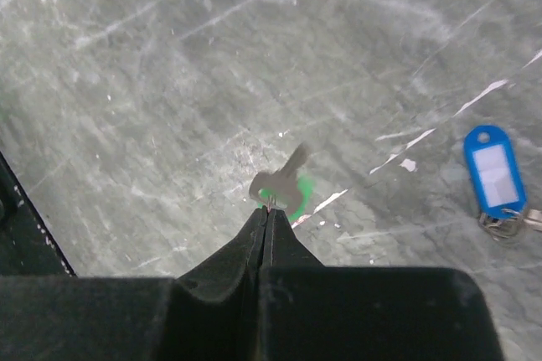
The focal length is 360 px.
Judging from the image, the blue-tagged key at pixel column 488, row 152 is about 5.0 centimetres long.
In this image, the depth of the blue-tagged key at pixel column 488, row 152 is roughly 18.4 centimetres.
